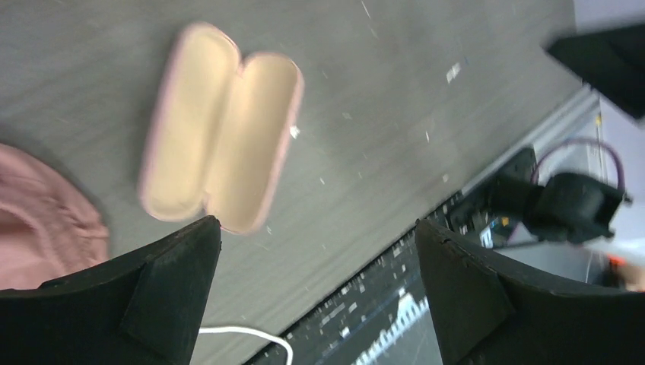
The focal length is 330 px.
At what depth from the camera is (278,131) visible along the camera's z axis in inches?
11.39

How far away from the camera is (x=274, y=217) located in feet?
1.134

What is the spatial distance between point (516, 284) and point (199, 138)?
0.275 metres

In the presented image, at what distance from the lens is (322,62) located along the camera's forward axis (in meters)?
0.338

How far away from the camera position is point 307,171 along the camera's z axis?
353mm

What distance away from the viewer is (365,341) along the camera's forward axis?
17.20 inches

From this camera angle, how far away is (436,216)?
0.457m

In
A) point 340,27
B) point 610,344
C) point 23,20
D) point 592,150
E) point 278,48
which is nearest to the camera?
point 610,344

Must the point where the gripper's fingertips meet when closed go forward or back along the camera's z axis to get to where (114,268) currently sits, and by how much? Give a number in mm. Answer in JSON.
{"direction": "back", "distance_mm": 61}

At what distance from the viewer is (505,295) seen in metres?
0.076

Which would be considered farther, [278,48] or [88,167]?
[278,48]

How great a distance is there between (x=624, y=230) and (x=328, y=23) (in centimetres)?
38.9

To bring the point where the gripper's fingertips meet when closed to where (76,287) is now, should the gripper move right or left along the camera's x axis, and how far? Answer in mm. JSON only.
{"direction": "left", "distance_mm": 52}

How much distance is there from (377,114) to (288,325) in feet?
0.872

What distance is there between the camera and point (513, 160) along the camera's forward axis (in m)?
0.503

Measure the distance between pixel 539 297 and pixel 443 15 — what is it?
1.372 feet

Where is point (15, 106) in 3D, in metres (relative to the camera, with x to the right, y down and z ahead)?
(-0.221, -0.057, 0.235)

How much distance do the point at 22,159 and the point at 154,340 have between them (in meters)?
0.221

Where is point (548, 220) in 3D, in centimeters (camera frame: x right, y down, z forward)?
(27.3, 4.3, 39.2)

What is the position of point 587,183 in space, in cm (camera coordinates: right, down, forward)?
(30.6, -0.1, 37.5)

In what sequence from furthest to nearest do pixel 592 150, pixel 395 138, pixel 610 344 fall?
pixel 592 150 → pixel 395 138 → pixel 610 344

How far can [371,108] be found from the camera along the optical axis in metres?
0.376

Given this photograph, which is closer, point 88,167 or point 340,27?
point 88,167

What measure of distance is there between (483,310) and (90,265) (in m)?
0.276

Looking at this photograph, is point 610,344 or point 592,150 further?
point 592,150

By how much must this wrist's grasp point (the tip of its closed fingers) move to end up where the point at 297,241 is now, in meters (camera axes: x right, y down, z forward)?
(-0.026, 0.045, 0.214)

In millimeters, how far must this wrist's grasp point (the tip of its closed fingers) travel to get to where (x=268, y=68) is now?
187
